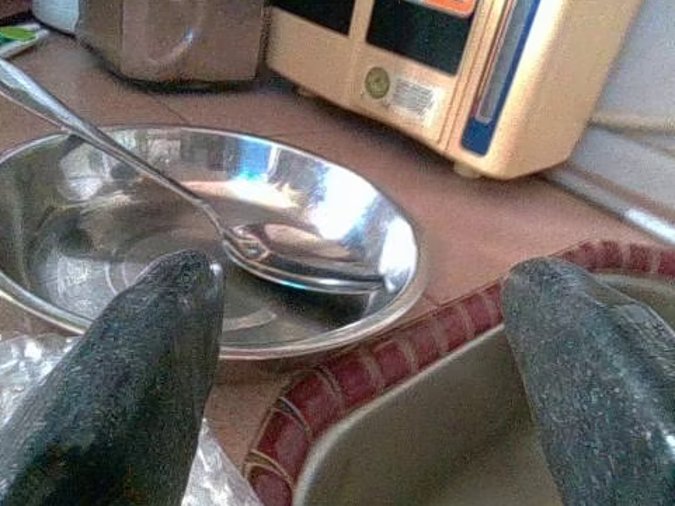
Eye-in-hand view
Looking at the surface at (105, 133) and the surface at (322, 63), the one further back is the surface at (322, 63).
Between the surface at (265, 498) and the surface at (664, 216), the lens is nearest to the surface at (265, 498).
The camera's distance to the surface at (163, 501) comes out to 7.1 centimeters.
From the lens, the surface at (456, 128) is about 32.4 centimeters away.
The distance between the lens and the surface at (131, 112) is 34.3 centimeters.
